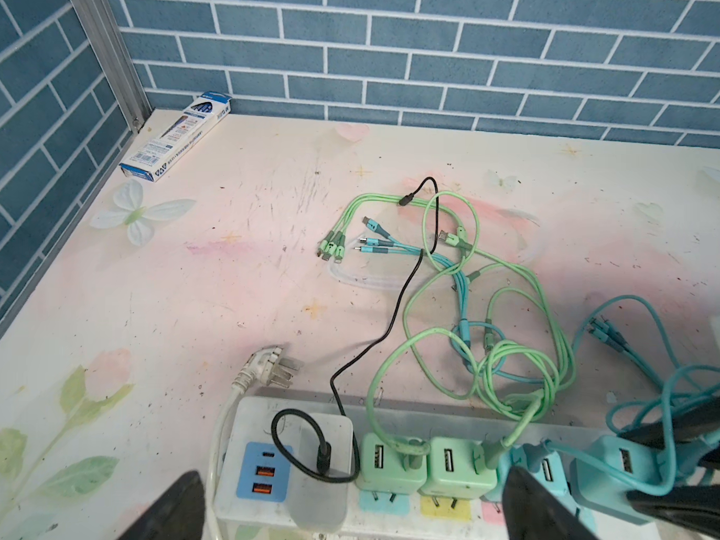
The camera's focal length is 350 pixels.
In the direction the gripper is pointing, how far off is the loose three-pin plug near (271, 366)? Roughly is fine. Use a full sentence. The remaining forward travel before the fingers are even with the loose three-pin plug near (271, 366) is 19 cm.
How far left/right must the TCP travel to sit in line with the loose three-pin plug near (271, 366)? Roughly is fine. Use a full sentence. With respect to the gripper tips, the lateral displacement of the loose three-pin plug near (271, 366) is 7 cm left.
